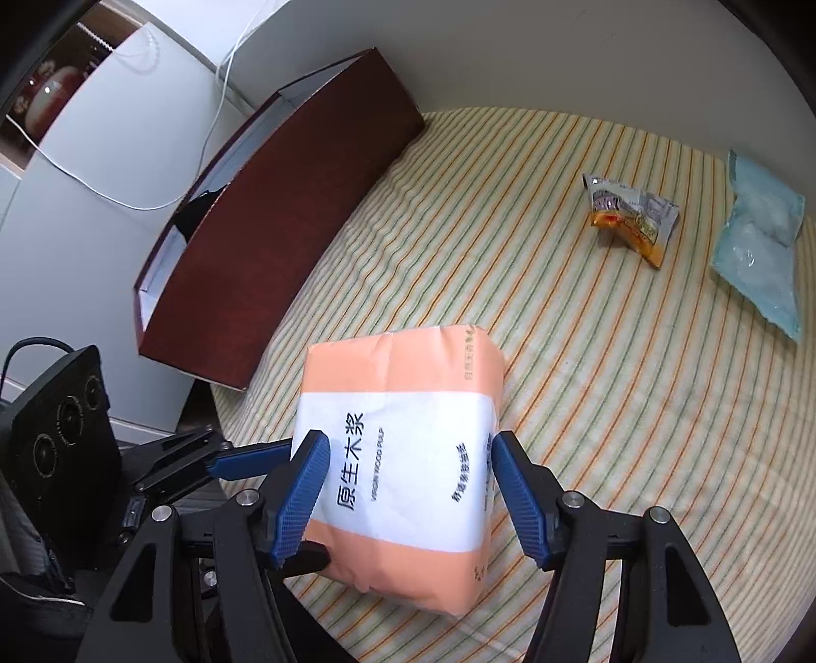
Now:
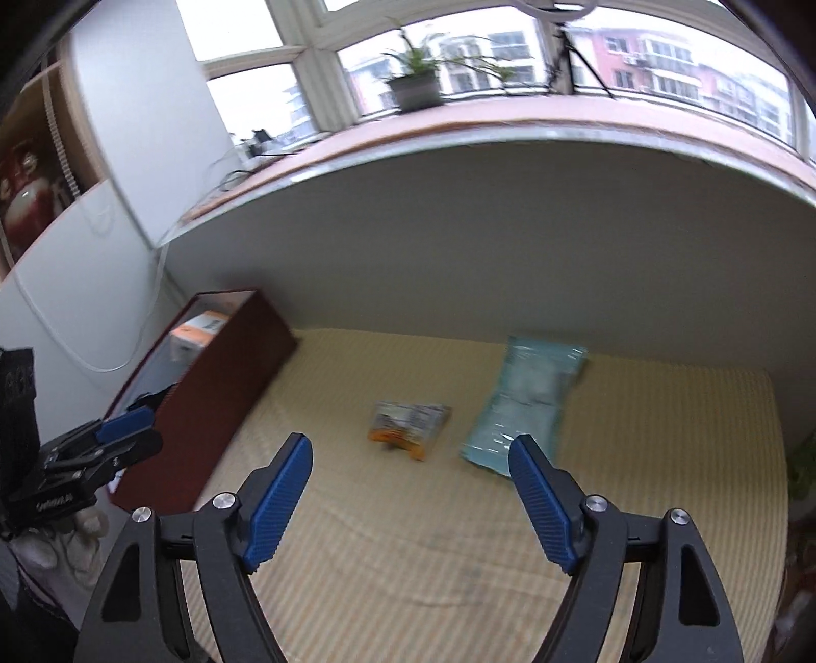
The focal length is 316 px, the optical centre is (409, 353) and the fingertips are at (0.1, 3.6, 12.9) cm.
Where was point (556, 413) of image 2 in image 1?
[794, 259]
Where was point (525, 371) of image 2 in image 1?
[758, 193]
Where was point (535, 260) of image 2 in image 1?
out of view
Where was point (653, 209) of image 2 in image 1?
out of view
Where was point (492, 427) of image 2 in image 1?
[739, 250]
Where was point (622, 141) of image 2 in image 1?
out of view
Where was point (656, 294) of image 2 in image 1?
out of view
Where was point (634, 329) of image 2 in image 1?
out of view
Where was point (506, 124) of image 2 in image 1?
out of view
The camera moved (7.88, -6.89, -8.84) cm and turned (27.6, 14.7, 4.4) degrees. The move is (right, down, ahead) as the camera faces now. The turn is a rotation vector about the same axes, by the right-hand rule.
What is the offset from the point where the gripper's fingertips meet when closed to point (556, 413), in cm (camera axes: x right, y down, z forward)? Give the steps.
Same point in image 1: (794, 259)
Lens distortion: too large to triangulate
Depth by eye ≈ 22.6 cm
Right of the camera ≈ 11.5 cm
Down from the camera ≈ 4.7 cm
From the fingertips = (right, down, depth) - fingertips = (11.5, 4.7, 22.6) - (0.1, 3.6, 12.9) = (11.4, 1.1, 9.7) cm
If I closed now, would that point be between the fingertips? no
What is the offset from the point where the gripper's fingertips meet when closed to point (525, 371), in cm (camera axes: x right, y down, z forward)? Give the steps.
Same point in image 1: (758, 193)
Lens distortion: too large to triangulate
Depth by eye ≈ 25.5 cm
Right of the camera ≈ 9.8 cm
Down from the camera ≈ 1.5 cm
From the fingertips = (right, down, depth) - fingertips = (9.8, 1.5, 25.5) - (0.1, 3.6, 12.9) = (9.7, -2.1, 12.6) cm
If I closed now, would that point be between the fingertips? no
